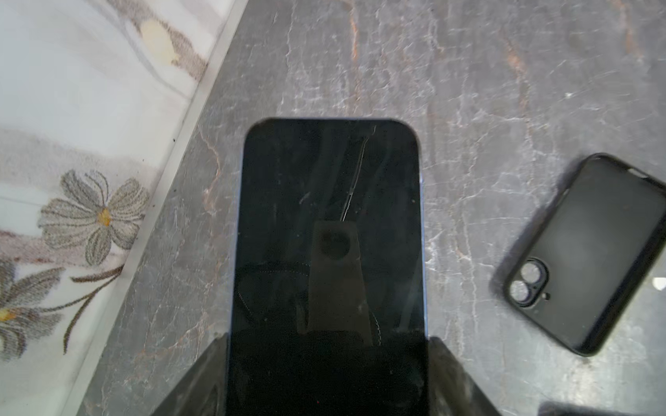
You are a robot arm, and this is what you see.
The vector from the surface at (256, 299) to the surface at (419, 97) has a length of 26.4 cm.
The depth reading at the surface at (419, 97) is 28.2 cm.
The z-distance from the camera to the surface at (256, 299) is 9.6 cm.
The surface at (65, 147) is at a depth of 25.5 cm.
